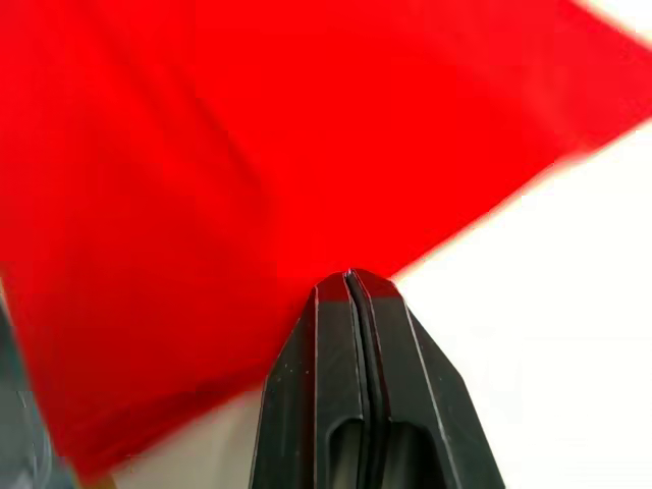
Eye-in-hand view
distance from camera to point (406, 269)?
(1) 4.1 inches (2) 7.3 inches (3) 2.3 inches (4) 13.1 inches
1
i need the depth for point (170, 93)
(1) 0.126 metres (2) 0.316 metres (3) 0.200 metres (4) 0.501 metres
1
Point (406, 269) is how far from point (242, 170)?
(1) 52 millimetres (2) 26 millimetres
1
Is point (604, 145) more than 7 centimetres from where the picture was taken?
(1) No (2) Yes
2
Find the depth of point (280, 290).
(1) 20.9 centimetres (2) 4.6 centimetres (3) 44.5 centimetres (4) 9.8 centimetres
4
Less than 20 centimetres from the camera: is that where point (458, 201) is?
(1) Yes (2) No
1
